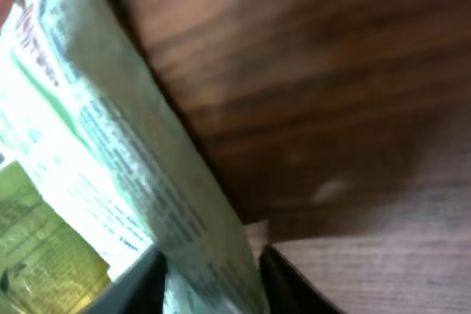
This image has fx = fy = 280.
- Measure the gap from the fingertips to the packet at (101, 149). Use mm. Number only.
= 51
